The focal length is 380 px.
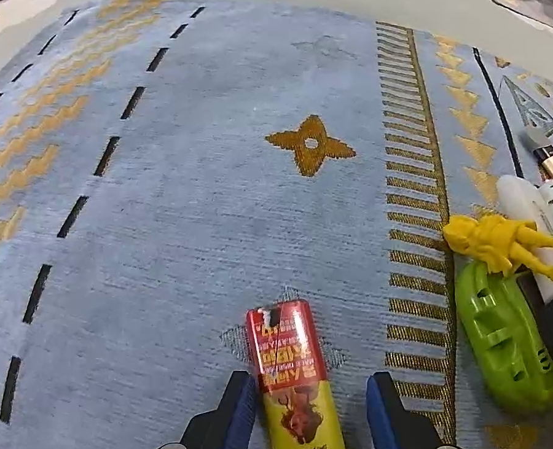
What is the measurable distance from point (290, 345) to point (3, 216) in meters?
0.15

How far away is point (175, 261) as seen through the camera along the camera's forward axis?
143 mm

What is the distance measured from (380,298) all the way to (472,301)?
1.43 inches

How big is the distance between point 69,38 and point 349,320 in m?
0.30

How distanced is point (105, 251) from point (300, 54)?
0.565 feet

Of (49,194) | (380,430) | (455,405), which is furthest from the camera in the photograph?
(49,194)

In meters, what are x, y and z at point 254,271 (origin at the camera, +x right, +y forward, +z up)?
(-0.008, 0.142, -0.018)

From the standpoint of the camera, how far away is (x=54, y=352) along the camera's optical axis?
0.12 metres

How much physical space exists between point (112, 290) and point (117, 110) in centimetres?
11.1

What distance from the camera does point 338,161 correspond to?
17.6 cm

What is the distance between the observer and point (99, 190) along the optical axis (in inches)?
6.38

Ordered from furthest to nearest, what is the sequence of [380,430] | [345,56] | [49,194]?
1. [345,56]
2. [49,194]
3. [380,430]

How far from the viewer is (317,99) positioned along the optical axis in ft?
0.67

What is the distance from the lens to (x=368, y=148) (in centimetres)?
18.4

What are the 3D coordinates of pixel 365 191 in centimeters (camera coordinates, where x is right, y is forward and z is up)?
(4.0, 16.8, 1.6)

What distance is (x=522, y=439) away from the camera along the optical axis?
10.6 centimetres

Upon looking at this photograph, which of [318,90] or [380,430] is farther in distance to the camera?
[318,90]

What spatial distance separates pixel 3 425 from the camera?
0.327 feet

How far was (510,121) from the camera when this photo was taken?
0.22 m

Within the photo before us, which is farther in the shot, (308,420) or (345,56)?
(345,56)

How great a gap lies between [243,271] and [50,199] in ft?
0.34

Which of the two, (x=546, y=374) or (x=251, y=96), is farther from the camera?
(x=251, y=96)

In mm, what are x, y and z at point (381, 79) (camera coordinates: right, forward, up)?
(64, 223, 94)
